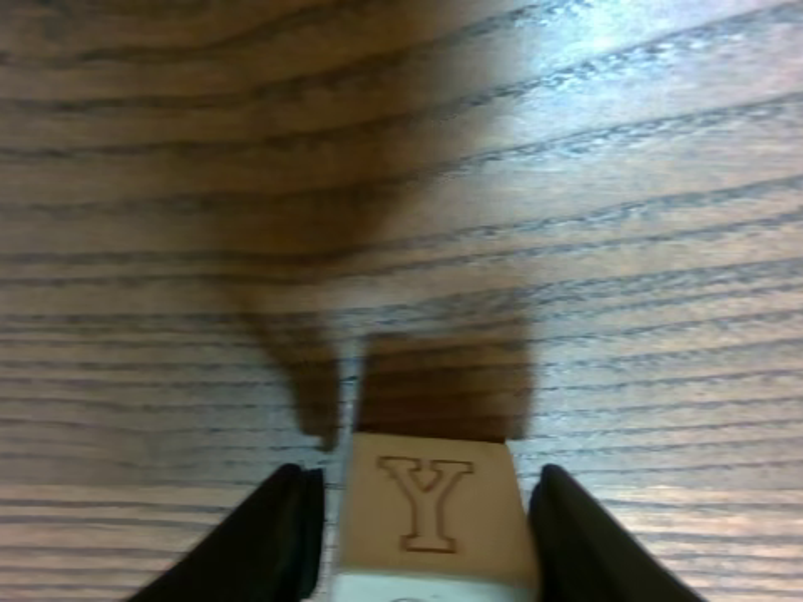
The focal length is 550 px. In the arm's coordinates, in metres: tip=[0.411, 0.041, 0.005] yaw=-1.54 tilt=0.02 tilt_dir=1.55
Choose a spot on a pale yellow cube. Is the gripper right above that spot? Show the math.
Pale yellow cube: at (434, 527)
Where the gripper would land: (403, 465)
Error right in the picture ≈ 0.005 m
Error up in the picture ≈ 0.006 m, ignoring height (the point only appears below the landing spot because of the viewpoint)
Picture right, in the arm's axes = (cos(yaw), sin(yaw)) = (cos(-1.54), sin(-1.54)) = (0.031, -1.000)
Picture up, in the arm's axes = (-sin(yaw), cos(yaw)) = (1.000, 0.031)
Move = error right × picture right + error up × picture up = 0.005 × (0.031, -1.000) + 0.006 × (1.000, 0.031) = (0.006, -0.005) m
Target = tip + move = (0.411, 0.041) + (0.006, -0.005) = (0.417, 0.036) m
Distance to move = √(0.006² + (-0.005)²) = 0.008 m
Lined up (within 0.02 m)? 0.008 < 0.02, so yes
